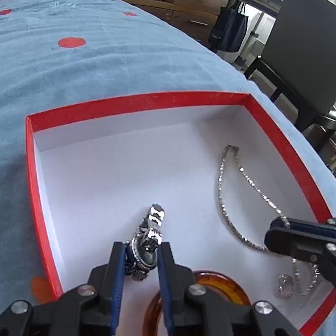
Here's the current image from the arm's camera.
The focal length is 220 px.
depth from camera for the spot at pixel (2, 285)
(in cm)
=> Depth: 8.4 cm.
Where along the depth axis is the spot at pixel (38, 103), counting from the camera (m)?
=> Estimated at 0.176 m.
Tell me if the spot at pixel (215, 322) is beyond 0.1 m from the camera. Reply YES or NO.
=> NO.
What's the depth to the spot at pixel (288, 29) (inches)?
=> The camera is 26.9 in from the spot at pixel (288, 29).
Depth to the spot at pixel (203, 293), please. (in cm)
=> The depth is 7.3 cm.
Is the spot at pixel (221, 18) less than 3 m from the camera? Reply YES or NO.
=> YES.
